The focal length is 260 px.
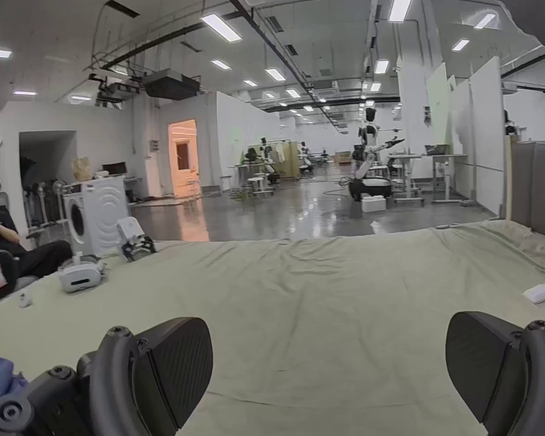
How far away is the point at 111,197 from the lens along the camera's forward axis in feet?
8.130

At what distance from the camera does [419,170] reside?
440.4 centimetres

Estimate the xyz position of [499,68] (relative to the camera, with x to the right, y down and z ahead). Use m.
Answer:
(2.125, -1.467, 1.491)

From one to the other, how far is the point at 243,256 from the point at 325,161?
6.043 m

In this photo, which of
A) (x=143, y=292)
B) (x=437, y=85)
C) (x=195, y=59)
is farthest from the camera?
(x=195, y=59)

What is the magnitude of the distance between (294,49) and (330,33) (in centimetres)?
125.0

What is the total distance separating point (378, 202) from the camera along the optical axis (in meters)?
3.221

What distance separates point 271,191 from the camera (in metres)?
5.881

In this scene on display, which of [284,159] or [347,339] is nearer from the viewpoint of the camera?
[347,339]

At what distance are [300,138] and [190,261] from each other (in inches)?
258.30

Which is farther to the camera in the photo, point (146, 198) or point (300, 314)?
point (146, 198)

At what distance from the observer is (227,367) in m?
0.409

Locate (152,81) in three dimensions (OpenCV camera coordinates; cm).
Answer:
(-340.3, -345.2, 582.3)

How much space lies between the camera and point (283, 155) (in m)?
6.912

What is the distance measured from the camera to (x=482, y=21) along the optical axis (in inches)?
143.97

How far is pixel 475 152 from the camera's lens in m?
2.479

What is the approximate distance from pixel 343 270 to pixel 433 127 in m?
4.053

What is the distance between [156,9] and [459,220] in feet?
23.986

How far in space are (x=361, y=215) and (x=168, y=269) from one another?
281.3 cm

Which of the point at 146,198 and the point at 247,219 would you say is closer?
the point at 247,219

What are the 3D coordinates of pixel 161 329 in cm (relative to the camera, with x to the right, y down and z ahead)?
(-4.3, 4.1, 8.6)

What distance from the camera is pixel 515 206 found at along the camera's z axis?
2.371 ft

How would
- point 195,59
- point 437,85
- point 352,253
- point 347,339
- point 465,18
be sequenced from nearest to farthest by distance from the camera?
point 347,339 → point 352,253 → point 437,85 → point 465,18 → point 195,59
